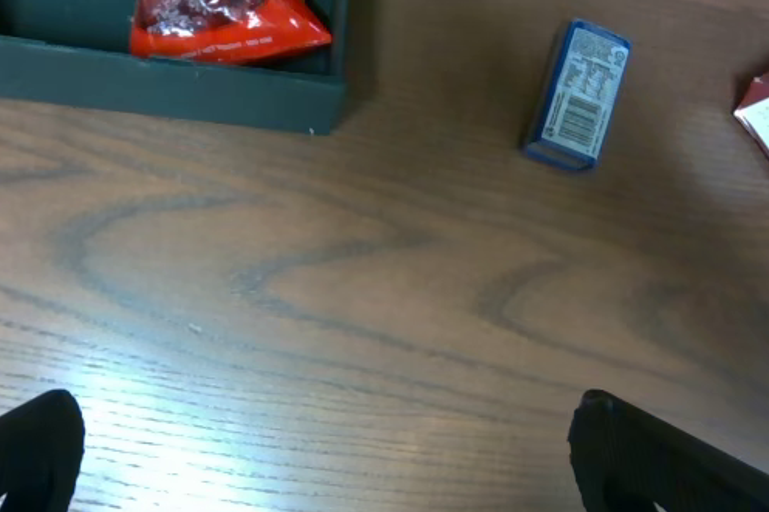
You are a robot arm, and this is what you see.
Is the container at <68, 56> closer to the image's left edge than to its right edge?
yes
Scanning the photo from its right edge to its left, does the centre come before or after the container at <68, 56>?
before
